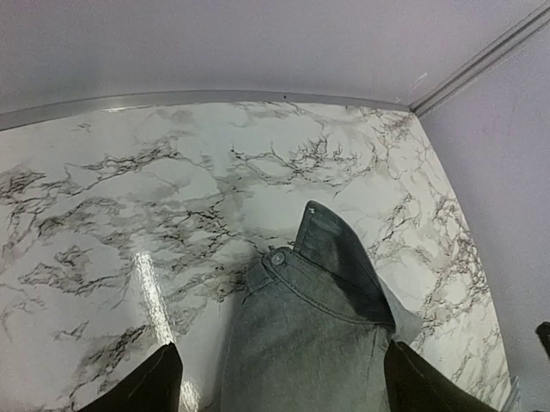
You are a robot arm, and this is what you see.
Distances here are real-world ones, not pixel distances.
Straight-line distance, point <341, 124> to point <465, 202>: 38.0 cm.
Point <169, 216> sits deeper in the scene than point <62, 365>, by 9.2 cm.
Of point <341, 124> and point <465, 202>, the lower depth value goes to point <341, 124>.
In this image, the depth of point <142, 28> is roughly 21.5 cm.
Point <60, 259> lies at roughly 19.9 cm from the camera.
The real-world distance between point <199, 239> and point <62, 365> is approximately 17.4 cm.
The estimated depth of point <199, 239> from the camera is 26.7 cm.
